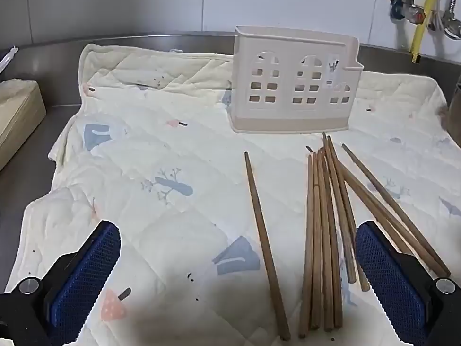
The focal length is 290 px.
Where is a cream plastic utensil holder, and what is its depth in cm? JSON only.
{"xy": [293, 80], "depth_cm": 38.3}
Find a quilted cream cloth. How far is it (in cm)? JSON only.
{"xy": [163, 176], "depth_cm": 32.5}
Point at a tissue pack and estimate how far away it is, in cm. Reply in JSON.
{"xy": [3, 119], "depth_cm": 32.2}
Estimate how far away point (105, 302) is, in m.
0.188
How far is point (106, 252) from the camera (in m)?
0.093
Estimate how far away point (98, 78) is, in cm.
44.5
